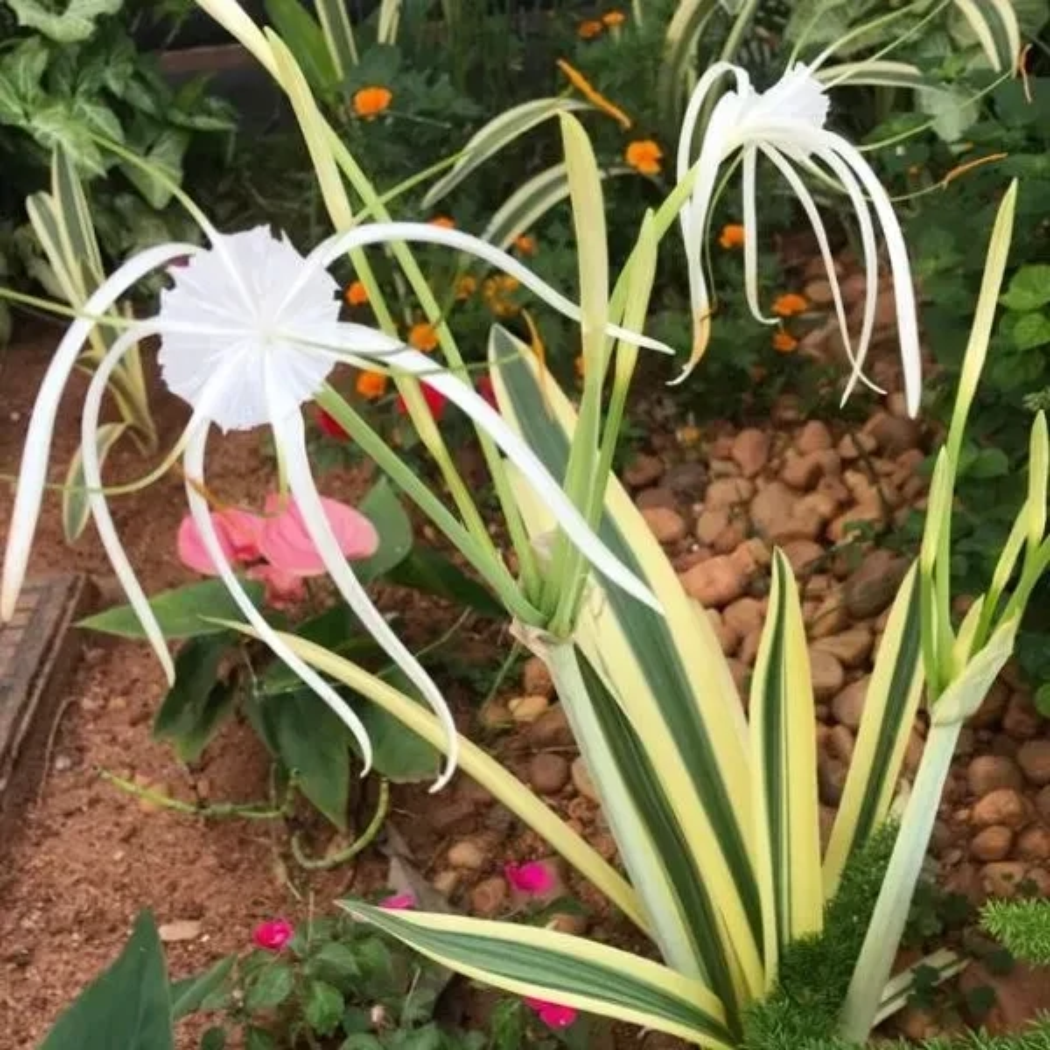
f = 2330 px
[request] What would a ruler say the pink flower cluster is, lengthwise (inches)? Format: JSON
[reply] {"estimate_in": 4.0}
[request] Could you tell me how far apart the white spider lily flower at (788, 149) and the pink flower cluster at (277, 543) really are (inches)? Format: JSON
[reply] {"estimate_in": 16.5}
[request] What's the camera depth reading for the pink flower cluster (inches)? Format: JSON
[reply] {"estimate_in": 45.8}
